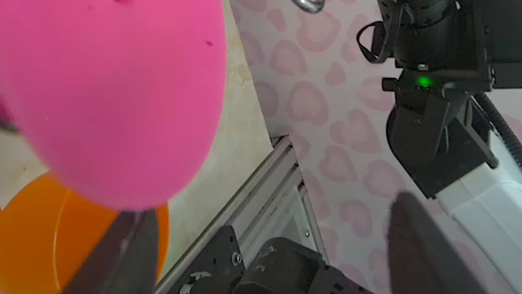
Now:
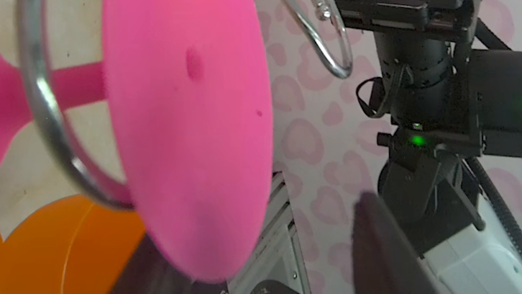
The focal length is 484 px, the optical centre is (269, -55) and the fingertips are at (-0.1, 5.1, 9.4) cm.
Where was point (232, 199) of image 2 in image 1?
[175, 132]
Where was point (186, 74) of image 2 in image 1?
out of view
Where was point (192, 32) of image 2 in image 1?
out of view
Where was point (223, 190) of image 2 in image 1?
[164, 124]
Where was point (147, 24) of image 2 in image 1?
out of view
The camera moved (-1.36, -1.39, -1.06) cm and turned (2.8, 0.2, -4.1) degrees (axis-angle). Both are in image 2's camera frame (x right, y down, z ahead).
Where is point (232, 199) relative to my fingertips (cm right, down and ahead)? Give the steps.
Match in image 1: (175, 132)
Lens distortion: small
Without the rotation = (175, 132) rotated by (-2.8, -0.2, 4.1) degrees = (157, 152)
Parallax in x = 157 - 232 = -75 px
Pixels from centre = 157 - 269 = -112 px
Depth = (focal length * move right - pixels from centre * move ahead) / parallax = (484 * (-1.36) - (-112) * (-1.06)) / (-75) = (-658.24 - 118.72) / (-75) = -776.96 / (-75) = 10.4 cm
Right of the camera ~ -0.8 cm
Down from the camera ~ 5.1 cm
Offset = (right, down, depth) - fingertips = (-0.8, 5.1, 10.4) - (-0.1, 5.1, 9.4) = (-0.7, 0.0, 1.0) cm
Is that point where the fingertips would close? maybe
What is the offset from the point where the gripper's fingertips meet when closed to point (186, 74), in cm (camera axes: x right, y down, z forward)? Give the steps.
Match in image 1: out of view, so can't triangulate
Depth ~ 10.0 cm
Right of the camera ~ -1.7 cm
Down from the camera ~ 2.5 cm
Offset = (right, down, depth) - fingertips = (-1.7, 2.5, 10.0) - (-0.1, 5.1, 9.4) = (-1.6, -2.6, 0.6) cm
Is that point where the fingertips would close? no
